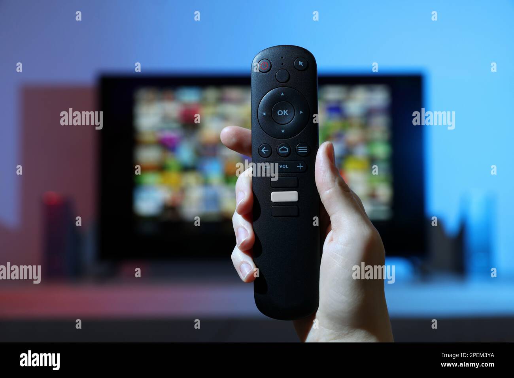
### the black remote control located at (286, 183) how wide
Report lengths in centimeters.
3.5 cm

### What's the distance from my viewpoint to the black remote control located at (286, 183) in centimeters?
30.2 cm

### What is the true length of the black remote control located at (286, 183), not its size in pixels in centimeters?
16.0 cm

